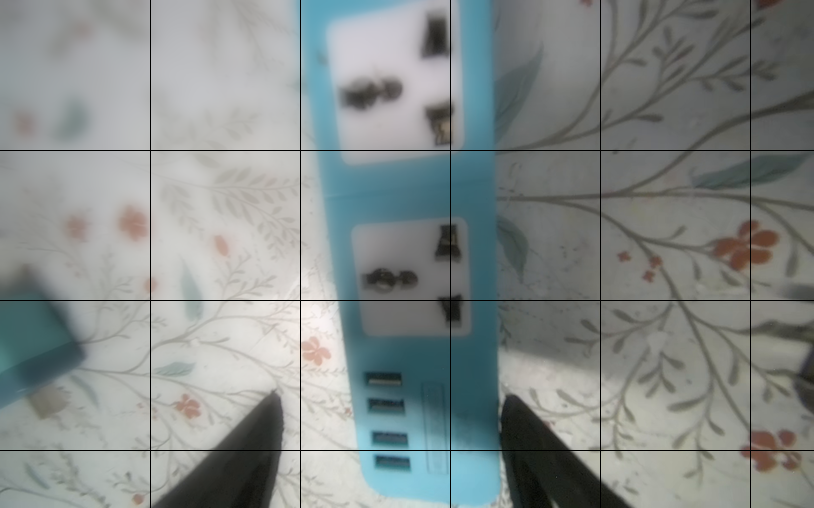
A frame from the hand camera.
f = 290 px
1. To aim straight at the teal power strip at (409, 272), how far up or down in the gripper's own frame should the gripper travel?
Up by 43 millimeters
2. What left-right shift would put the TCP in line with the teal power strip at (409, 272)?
Right by 6 millimeters
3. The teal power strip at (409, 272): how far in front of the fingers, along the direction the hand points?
12 millimeters
